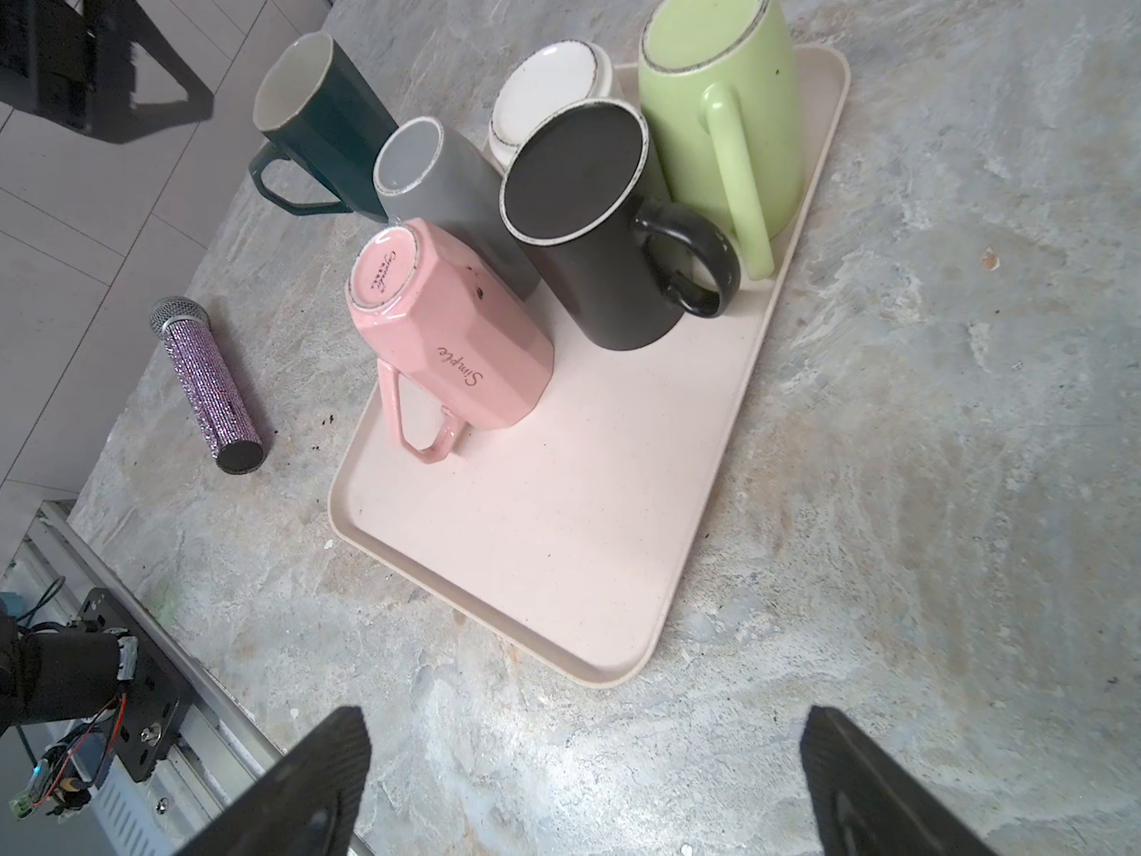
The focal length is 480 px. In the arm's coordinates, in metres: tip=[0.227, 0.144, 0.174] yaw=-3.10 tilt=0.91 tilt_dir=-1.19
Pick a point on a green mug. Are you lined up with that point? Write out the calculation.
Green mug: at (722, 134)
Where the gripper would land if it went straight down: (709, 689)
Error right in the picture ~ 0.044 m
Error up in the picture ~ 0.217 m
Picture right, in the arm's axes = (cos(yaw), sin(yaw)) = (cos(-3.10), sin(-3.10)) = (-0.999, -0.042)
Picture up, in the arm's axes = (-sin(yaw), cos(yaw)) = (0.042, -0.999)
Move = error right * picture right + error up * picture up = 0.044 * (-0.999, -0.042) + 0.217 * (0.042, -0.999) = (-0.035, -0.219) m
Target = tip + move = (0.227, 0.144) + (-0.035, -0.219) = (0.192, -0.075) m
Distance to move = sqrt((-0.035)**2 + (-0.219)**2) = 0.222 m
Lined up (within 0.02 m)? 0.222 >= 0.02, so no
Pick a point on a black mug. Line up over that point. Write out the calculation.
Black mug: at (588, 222)
Where the gripper would land if it went straight down: (709, 689)
Error right in the picture ~ -0.018 m
Error up in the picture ~ 0.187 m
Picture right, in the arm's axes = (cos(yaw), sin(yaw)) = (cos(-3.10), sin(-3.10)) = (-0.999, -0.042)
Picture up, in the arm's axes = (-sin(yaw), cos(yaw)) = (0.042, -0.999)
Move = error right * picture right + error up * picture up = -0.018 * (-0.999, -0.042) + 0.187 * (0.042, -0.999) = (0.026, -0.186) m
Target = tip + move = (0.227, 0.144) + (0.026, -0.186) = (0.253, -0.042) m
Distance to move = sqrt(0.026**2 + (-0.186)**2) = 0.188 m
Already lined up (within 0.02 m)? 0.188 >= 0.02, so no
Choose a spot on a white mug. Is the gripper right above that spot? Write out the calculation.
White mug: at (550, 90)
Where the gripper would land if it went straight down: (709, 689)
Error right in the picture ~ -0.044 m
Error up in the picture ~ 0.301 m
Picture right, in the arm's axes = (cos(yaw), sin(yaw)) = (cos(-3.10), sin(-3.10)) = (-0.999, -0.042)
Picture up, in the arm's axes = (-sin(yaw), cos(yaw)) = (0.042, -0.999)
Move = error right * picture right + error up * picture up = -0.044 * (-0.999, -0.042) + 0.301 * (0.042, -0.999) = (0.057, -0.299) m
Target = tip + move = (0.227, 0.144) + (0.057, -0.299) = (0.284, -0.155) m
Distance to move = sqrt(0.057**2 + (-0.299)**2) = 0.304 m
Lined up (within 0.02 m)? 0.304 >= 0.02, so no
